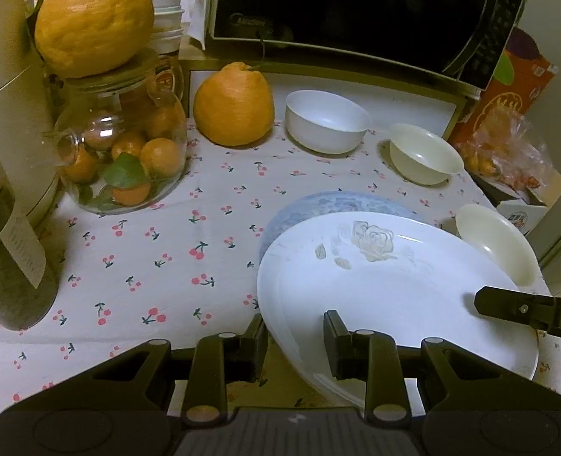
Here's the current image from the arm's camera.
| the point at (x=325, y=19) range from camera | 0.317m |
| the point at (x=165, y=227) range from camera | 0.264m |
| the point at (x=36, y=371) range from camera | 0.157m |
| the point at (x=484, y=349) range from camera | 0.148m |
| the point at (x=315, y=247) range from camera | 0.198m |
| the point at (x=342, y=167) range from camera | 0.379m |
